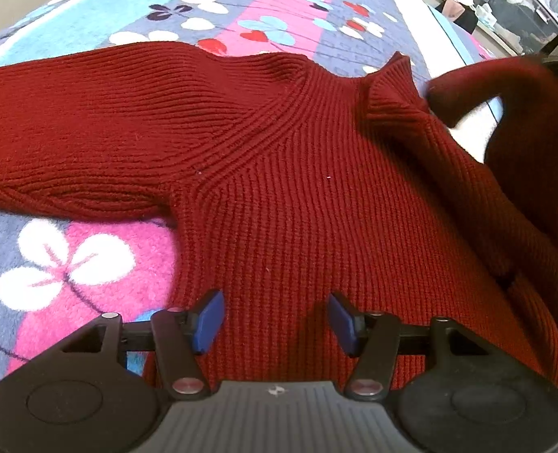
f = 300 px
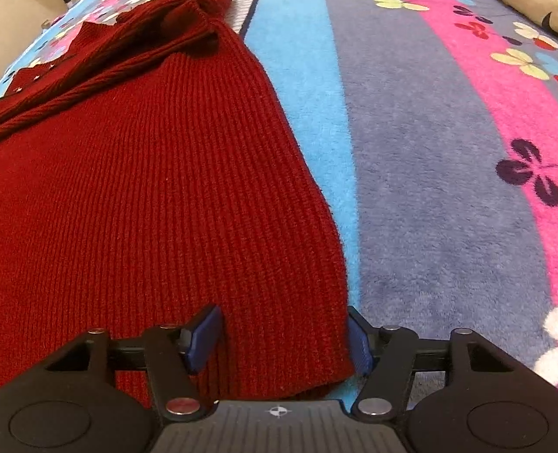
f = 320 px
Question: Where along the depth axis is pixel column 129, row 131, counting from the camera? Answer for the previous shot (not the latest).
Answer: approx. 170 millimeters

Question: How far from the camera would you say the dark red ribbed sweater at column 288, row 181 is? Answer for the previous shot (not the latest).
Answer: approx. 195 millimeters

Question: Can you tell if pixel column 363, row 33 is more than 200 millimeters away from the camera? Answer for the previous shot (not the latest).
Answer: yes

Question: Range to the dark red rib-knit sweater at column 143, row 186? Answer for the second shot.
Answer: approx. 212 millimeters

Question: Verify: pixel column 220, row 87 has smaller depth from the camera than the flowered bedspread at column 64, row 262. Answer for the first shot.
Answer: no

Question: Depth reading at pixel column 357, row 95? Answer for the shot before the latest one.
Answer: approx. 261 millimeters

